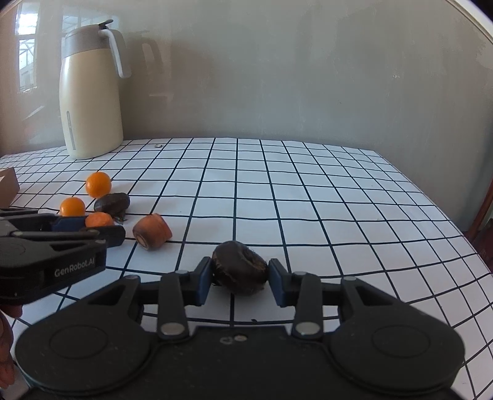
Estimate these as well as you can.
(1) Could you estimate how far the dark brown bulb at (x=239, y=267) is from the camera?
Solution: Close to 12.9 cm.
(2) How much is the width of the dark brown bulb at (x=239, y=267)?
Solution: 3.6 cm or so.
